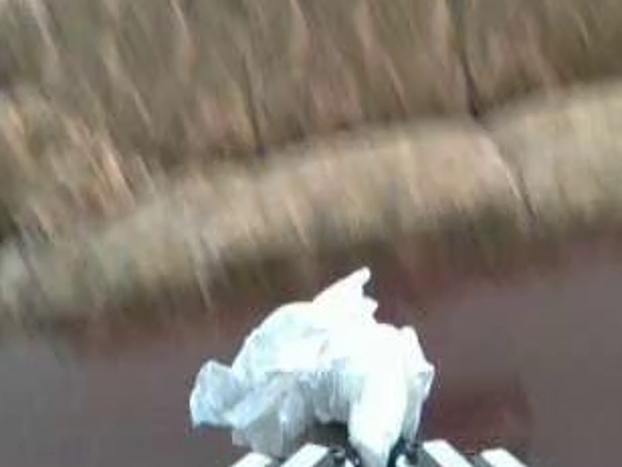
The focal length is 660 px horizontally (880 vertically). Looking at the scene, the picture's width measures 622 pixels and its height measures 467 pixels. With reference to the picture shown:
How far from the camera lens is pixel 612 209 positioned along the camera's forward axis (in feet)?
3.242

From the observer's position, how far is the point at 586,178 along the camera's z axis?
1.065m

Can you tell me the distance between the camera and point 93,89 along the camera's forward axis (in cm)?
170.7

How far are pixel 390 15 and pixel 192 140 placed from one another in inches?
21.60

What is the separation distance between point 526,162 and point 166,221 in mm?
696

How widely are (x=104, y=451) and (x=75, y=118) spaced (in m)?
1.279

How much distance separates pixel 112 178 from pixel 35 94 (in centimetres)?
40.7

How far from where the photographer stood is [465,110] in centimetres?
158.0

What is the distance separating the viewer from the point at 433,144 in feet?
4.479

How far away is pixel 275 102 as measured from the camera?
1649mm

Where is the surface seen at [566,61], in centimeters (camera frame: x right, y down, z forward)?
(59.7, -30.2, 152.1)

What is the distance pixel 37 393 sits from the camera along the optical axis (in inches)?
26.57

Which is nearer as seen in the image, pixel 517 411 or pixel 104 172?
pixel 517 411

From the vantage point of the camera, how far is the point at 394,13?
5.238 feet

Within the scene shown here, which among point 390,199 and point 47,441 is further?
point 390,199

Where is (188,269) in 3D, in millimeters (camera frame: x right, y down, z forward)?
(-216, 47, 1165)

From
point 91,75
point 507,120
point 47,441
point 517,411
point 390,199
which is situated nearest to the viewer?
point 517,411

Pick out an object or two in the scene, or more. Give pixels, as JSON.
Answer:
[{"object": "white paper wad", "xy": [314, 377]}]
